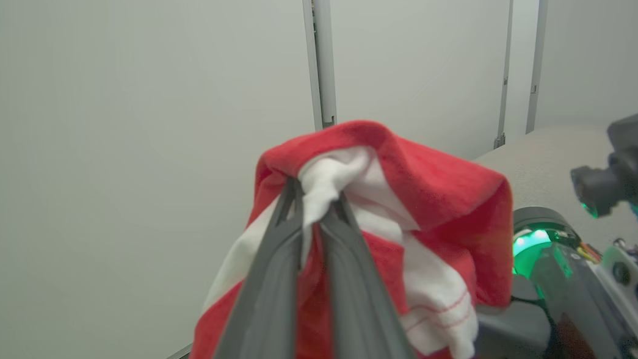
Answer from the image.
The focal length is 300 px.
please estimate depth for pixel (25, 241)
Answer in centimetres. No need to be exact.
47

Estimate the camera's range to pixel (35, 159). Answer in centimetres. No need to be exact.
45

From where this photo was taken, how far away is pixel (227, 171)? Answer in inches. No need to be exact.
26

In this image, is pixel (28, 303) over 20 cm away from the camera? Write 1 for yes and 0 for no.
1

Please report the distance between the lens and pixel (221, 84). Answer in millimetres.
596

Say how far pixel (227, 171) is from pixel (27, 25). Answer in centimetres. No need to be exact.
40

